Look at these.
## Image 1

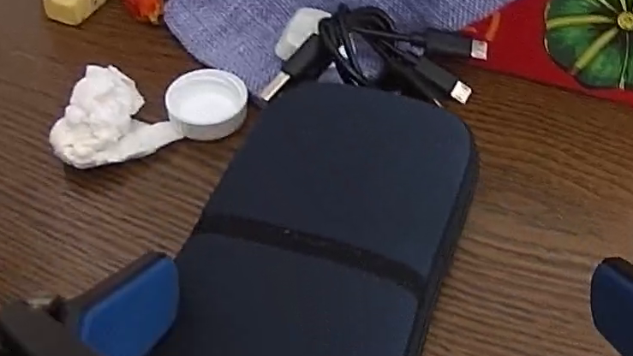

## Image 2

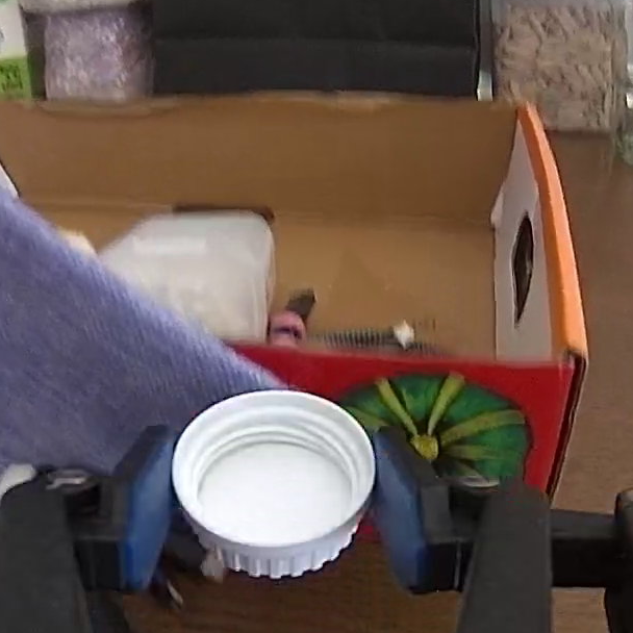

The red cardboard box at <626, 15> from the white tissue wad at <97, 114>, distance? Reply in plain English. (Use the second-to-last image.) I'd say 19.2cm.
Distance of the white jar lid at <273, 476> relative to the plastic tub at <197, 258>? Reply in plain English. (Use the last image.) My estimate is 15.0cm.
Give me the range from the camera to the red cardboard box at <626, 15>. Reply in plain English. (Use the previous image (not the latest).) Its depth is about 22.3cm.
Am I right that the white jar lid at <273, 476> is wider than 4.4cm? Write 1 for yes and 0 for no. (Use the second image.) 0
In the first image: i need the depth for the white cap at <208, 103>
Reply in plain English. Around 22.2cm.
